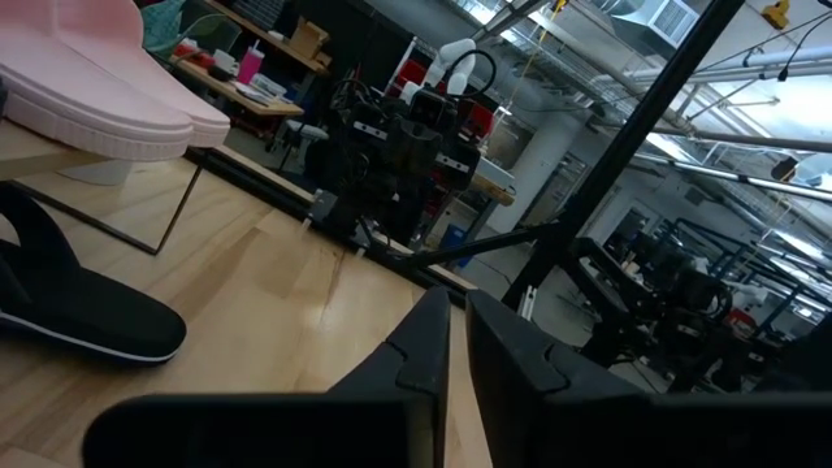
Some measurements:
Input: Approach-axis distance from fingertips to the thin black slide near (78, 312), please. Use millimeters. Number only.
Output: 156
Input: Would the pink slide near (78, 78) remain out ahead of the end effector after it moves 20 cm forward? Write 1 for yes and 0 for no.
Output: 0
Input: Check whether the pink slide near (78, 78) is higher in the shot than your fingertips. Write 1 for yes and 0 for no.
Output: 1
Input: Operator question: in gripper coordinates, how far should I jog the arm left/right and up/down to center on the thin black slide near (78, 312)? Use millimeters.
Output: left 246, down 92
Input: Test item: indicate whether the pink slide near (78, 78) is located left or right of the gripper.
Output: left
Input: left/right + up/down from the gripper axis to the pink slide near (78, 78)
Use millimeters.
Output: left 213, up 60
